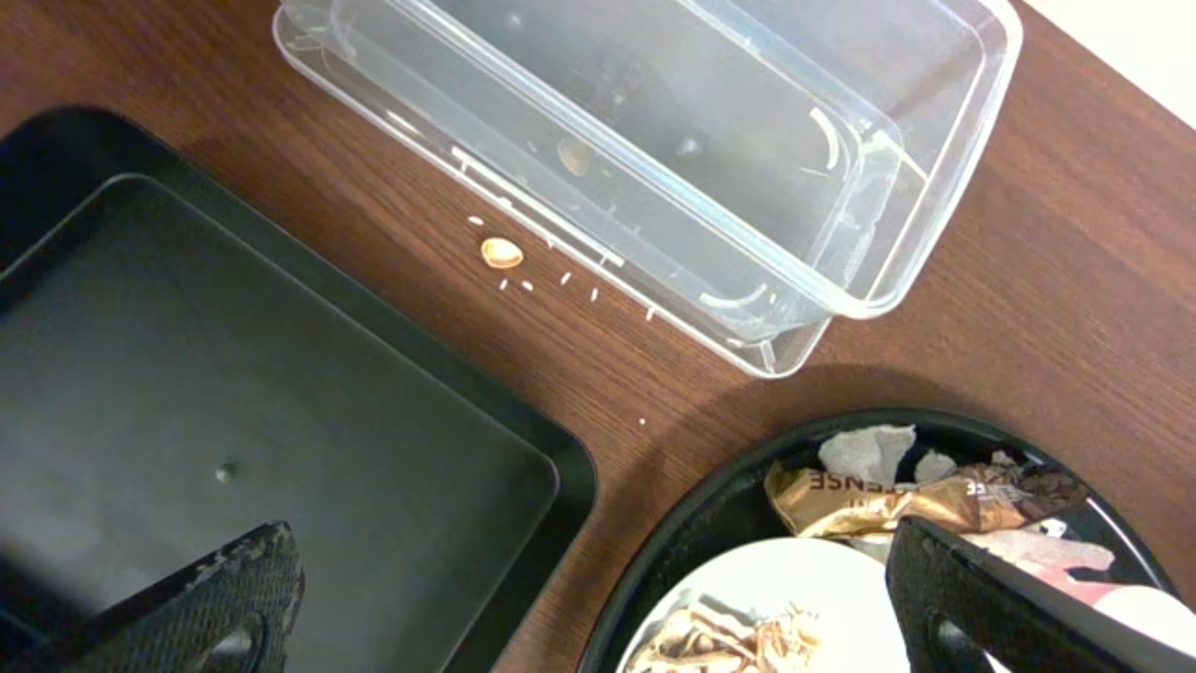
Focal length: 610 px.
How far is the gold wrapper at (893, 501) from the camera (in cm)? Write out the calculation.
True size ≈ 15.2 cm
Edge pixels: (770, 500), (1075, 503)
Size in the image = sqrt((1075 - 770)^2 + (503 - 500)^2) = 305 px
Distance = focal length * true size / size in the image = 610 * 15.2 / 305 = 30.4 cm
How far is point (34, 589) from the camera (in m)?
0.235
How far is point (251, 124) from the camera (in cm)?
29.6
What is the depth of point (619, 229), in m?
0.315
